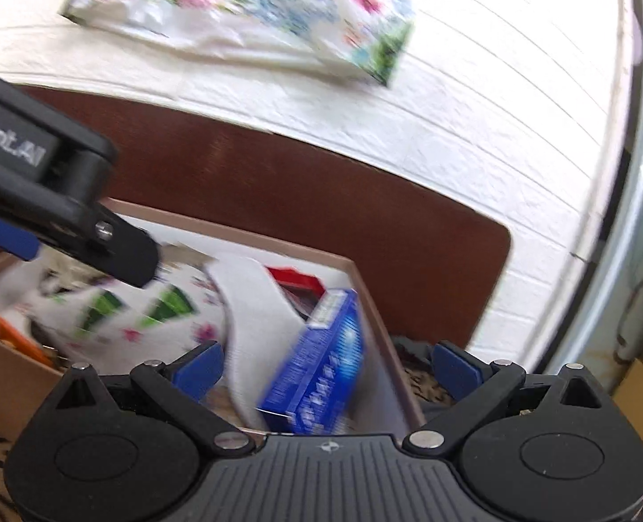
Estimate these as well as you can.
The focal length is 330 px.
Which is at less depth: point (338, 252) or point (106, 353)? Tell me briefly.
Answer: Point (106, 353), it seems.
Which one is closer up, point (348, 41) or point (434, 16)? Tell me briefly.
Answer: Point (348, 41), by the look of it.
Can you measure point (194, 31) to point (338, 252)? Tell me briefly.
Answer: ~32.5 centimeters
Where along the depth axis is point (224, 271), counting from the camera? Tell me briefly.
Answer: Roughly 28.7 centimeters from the viewpoint.
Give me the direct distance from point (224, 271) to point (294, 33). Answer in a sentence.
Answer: The distance is about 27.7 centimeters.
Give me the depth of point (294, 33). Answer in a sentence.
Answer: It's about 31.7 centimeters away.
